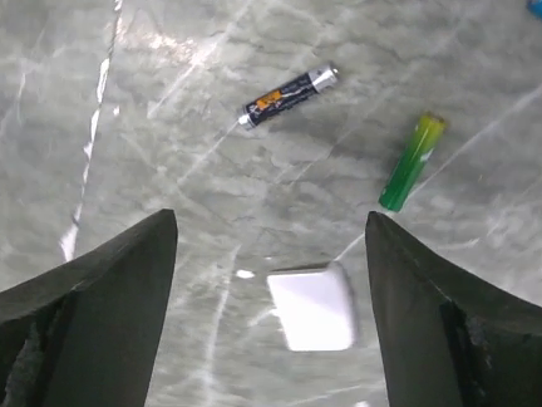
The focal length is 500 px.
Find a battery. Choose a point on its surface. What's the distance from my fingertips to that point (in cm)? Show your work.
Where the fingertips would meet: pixel (268, 222), depth ≈ 14.9 cm
Battery: pixel (323, 78), depth ≈ 18.9 cm
Ahead = object depth − fingertip depth = 18.9 − 14.9 = 4.0 cm
Right of the fingertips ≈ 1.9 cm
Down from the fingertips ≈ -5.0 cm
Distance = √(ahead² + right² + down²) = √(4.0² + 1.9² + (-5.0)²) = 6.7 cm
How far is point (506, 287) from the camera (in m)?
0.231
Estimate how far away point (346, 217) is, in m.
0.222
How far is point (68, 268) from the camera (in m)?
0.098
